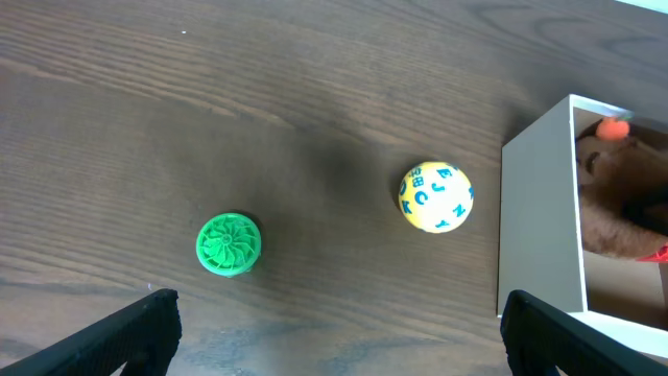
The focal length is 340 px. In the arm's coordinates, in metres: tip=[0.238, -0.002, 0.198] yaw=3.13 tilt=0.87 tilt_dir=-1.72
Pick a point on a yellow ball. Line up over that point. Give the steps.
Yellow ball: pixel (434, 188)
Spot straight below the gripper: (294, 322)
Error right in the picture ≈ 0.108 m
Error up in the picture ≈ 0.105 m
Picture right, in the arm's axes = (cos(yaw), sin(yaw)) = (cos(3.13), sin(3.13)) = (-1.000, 0.012)
Picture up, in the arm's axes = (-sin(yaw), cos(yaw)) = (-0.012, -1.000)
Move = error right × picture right + error up × picture up = 0.108 × (-1.000, 0.012) + 0.105 × (-0.012, -1.000) = (-0.109, -0.104) m
Target = tip + move = (0.238, -0.002) + (-0.109, -0.104) = (0.129, -0.106) m
Length of the move = √((-0.109)² + (-0.104)²) = 0.151 m
Lined up to begin with (within 0.02 m)? 0.151 ≥ 0.02, so no
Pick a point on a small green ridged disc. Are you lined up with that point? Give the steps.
Small green ridged disc: pixel (228, 247)
Spot straight below the gripper: (294, 322)
Error right in the picture ≈ -0.059 m
Error up in the picture ≈ 0.056 m
Picture right, in the arm's axes = (cos(yaw), sin(yaw)) = (cos(3.13), sin(3.13)) = (-1.000, 0.012)
Picture up, in the arm's axes = (-sin(yaw), cos(yaw)) = (-0.012, -1.000)
Move = error right × picture right + error up × picture up = -0.059 × (-1.000, 0.012) + 0.056 × (-0.012, -1.000) = (0.058, -0.057) m
Target = tip + move = (0.238, -0.002) + (0.058, -0.057) = (0.296, -0.059) m
Length of the move = √(0.058² + (-0.057)²) = 0.081 m
Lined up (within 0.02 m)? 0.081 ≥ 0.02, so no
